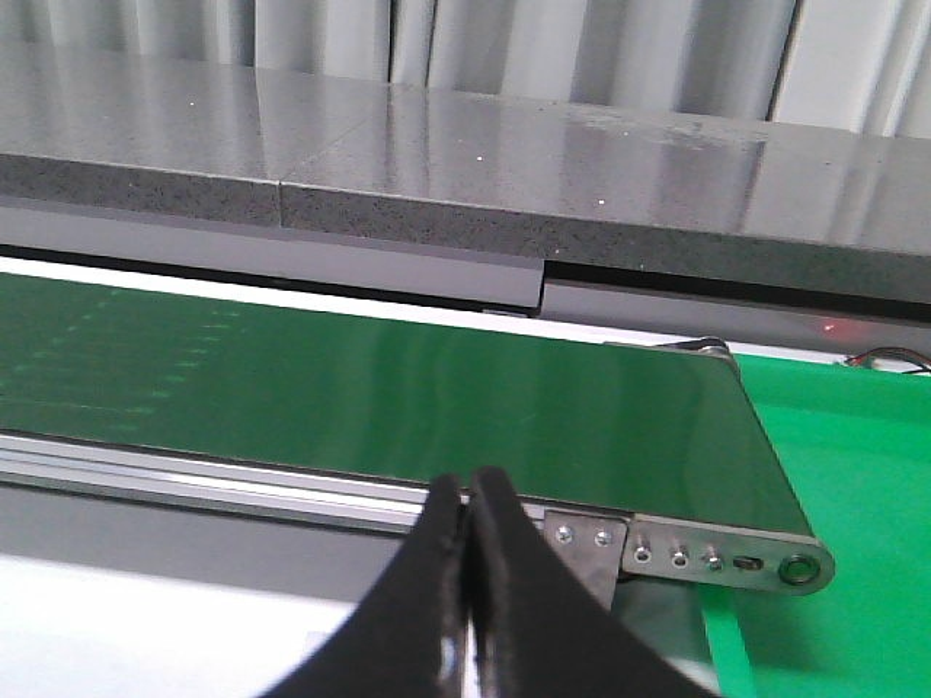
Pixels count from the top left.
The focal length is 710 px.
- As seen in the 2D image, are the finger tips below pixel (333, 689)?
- no
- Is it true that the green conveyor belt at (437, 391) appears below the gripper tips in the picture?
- no
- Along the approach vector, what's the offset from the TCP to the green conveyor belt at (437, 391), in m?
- 0.226 m
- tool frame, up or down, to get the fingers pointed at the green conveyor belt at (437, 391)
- down
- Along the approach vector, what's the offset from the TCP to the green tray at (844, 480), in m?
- 0.278 m
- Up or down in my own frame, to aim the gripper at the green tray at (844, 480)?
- down
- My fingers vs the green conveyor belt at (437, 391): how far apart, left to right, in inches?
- left 0.7 in
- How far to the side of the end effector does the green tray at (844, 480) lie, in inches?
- right 8.8 in
